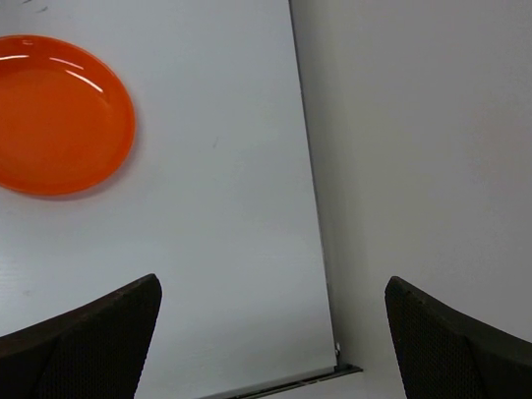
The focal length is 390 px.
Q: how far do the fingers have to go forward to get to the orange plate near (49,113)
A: 0.228 m
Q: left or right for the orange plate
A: Left
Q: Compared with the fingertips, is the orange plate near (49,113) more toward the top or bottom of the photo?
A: Top
